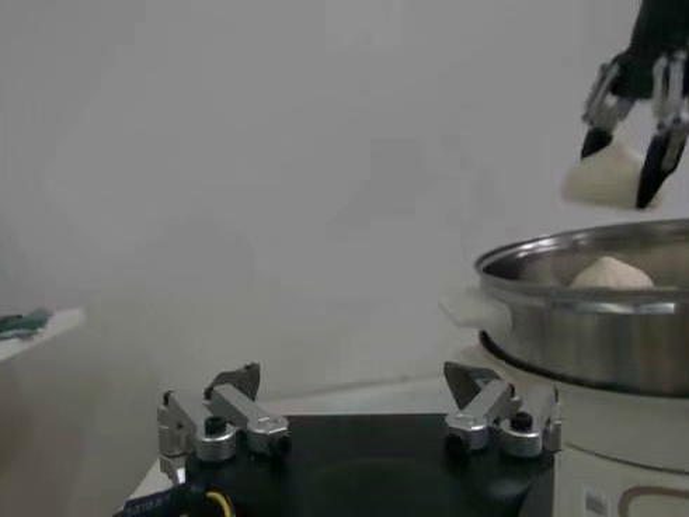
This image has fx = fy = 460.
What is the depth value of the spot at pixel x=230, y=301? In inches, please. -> 28.5 inches.
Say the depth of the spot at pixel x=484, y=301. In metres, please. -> 0.398 metres.
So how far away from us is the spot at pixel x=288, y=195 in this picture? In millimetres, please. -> 697 millimetres.
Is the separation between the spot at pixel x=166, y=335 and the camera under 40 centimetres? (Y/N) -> N.
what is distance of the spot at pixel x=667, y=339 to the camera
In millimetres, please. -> 290 millimetres.
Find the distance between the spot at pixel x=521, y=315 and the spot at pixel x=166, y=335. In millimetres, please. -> 575 millimetres.
